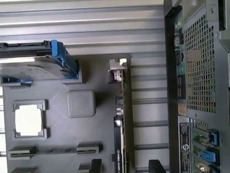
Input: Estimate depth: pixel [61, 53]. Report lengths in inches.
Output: I'd estimate 8.3 in.
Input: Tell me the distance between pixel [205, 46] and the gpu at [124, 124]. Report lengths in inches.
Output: It comes to 5.4 in.
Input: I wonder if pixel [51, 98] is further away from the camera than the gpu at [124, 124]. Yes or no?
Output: Yes
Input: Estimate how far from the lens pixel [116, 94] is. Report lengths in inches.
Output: Pixel [116, 94] sits about 14.2 in away.
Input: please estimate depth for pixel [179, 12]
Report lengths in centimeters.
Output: Approximately 32.7 cm.
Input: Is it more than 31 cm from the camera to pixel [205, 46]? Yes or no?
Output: No
